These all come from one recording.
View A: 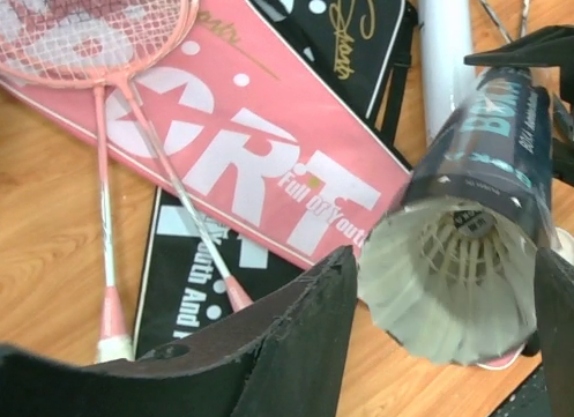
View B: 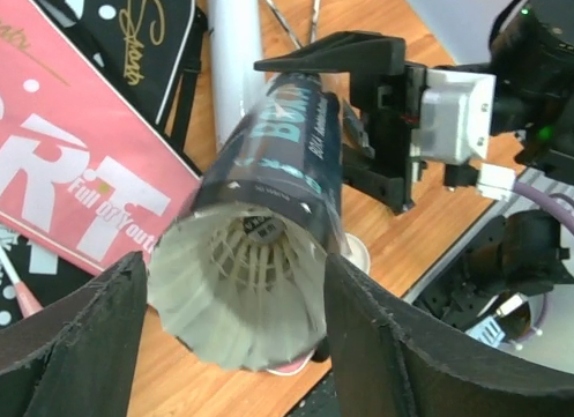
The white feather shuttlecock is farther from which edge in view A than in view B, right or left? left
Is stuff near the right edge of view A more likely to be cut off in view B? no
